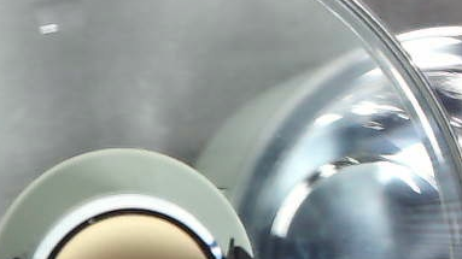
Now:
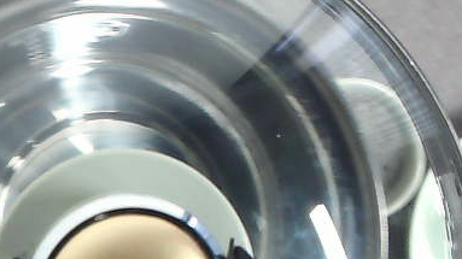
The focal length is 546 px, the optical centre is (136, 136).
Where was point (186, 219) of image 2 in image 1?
moved
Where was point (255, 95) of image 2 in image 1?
out of view
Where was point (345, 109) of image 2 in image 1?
out of view
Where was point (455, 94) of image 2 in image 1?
out of view
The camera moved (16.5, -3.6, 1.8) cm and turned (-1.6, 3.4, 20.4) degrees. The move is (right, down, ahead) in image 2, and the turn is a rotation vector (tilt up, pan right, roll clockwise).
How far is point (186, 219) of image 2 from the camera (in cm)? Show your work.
Same point in image 1: it moved, so can't triangulate
Depth by eye ≈ 12.1 cm
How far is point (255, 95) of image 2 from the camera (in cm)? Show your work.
Same point in image 1: out of view, so can't triangulate
Depth by eye ≈ 26.1 cm
